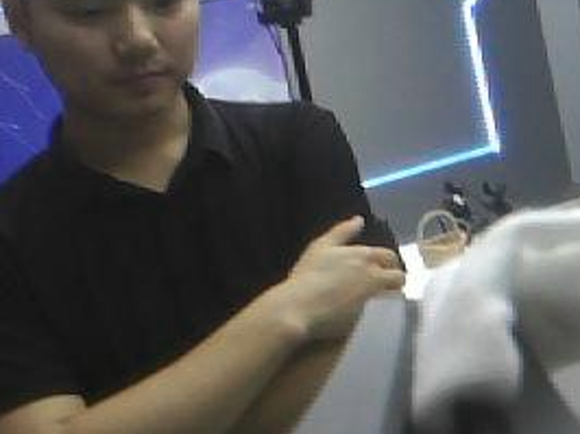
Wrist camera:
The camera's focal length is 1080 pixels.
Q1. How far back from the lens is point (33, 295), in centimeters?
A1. Roughly 104.8cm.

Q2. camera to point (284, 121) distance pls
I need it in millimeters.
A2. It's roughly 1185mm from the lens.

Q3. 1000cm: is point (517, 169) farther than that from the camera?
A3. no

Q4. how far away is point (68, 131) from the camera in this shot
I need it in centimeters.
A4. It's about 109.1cm away.

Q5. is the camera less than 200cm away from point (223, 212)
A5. yes

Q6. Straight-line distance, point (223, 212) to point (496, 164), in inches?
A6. Around 196.4in, point to point.

